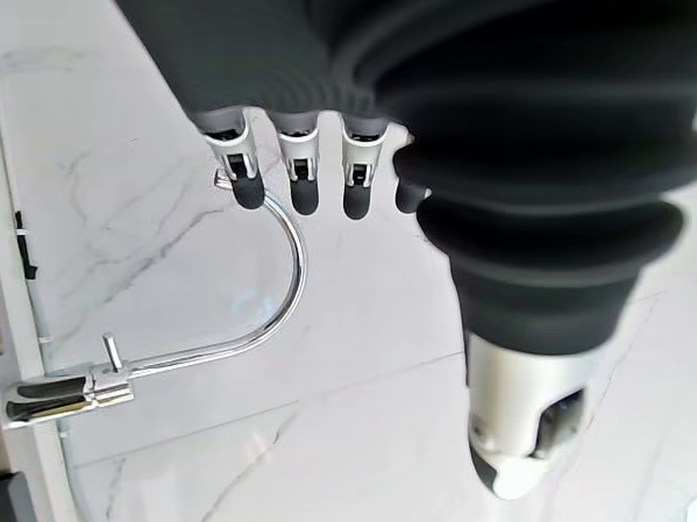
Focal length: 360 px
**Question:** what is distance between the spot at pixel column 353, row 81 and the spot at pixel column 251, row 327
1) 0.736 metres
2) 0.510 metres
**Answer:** 2)

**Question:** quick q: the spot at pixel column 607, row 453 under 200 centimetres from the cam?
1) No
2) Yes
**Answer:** 2)

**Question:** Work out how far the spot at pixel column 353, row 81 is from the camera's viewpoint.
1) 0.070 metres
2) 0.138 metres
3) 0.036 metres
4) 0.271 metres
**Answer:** 1)

